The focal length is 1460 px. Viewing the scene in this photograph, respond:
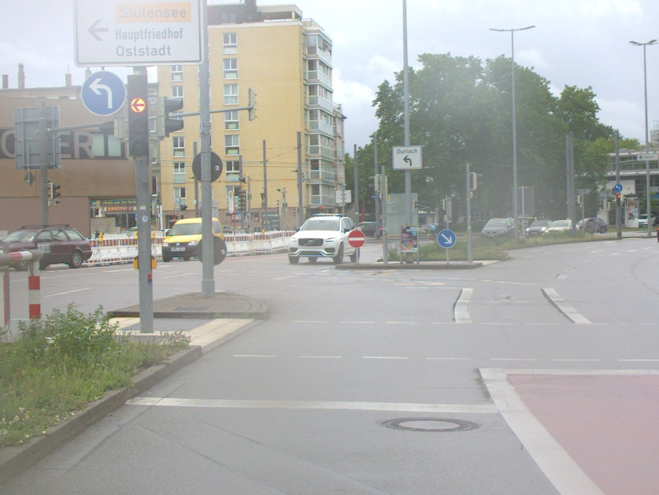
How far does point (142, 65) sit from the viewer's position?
19358mm

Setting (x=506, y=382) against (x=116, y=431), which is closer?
(x=116, y=431)

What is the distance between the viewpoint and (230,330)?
20.1 metres

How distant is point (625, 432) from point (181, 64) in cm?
1039

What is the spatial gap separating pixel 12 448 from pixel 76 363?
4364 millimetres

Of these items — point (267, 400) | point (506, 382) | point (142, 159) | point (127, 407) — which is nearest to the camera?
point (127, 407)

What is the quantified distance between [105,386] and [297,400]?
199cm

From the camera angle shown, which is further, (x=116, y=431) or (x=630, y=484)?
(x=116, y=431)

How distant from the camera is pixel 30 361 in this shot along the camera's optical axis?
12.0 meters

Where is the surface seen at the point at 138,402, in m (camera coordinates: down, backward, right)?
(1.25, -11.87, -1.56)

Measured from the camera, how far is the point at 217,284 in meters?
27.4

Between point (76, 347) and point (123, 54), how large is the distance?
24.0 ft

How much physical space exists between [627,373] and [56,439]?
24.1 ft

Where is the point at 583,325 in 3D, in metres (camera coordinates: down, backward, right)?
(1.15, -21.72, 3.77)

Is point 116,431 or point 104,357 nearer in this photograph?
point 116,431

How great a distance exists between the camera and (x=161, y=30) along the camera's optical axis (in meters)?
19.3

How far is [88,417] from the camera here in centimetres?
1024

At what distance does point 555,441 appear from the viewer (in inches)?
401

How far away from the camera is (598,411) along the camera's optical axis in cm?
1183

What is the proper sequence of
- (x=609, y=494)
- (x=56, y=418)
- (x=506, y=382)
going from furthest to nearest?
(x=506, y=382), (x=56, y=418), (x=609, y=494)

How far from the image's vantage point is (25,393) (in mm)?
10858

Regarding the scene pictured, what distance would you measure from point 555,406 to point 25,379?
440 centimetres

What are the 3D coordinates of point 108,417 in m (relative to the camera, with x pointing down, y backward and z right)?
(1.24, -10.75, -1.63)
